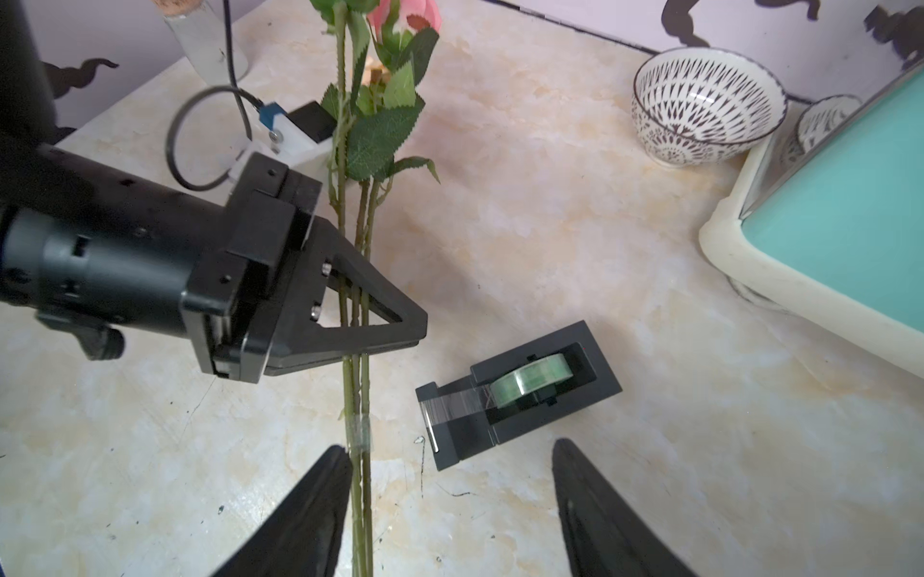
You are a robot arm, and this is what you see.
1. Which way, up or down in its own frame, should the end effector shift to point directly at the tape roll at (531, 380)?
Down
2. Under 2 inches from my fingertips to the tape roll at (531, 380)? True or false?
False
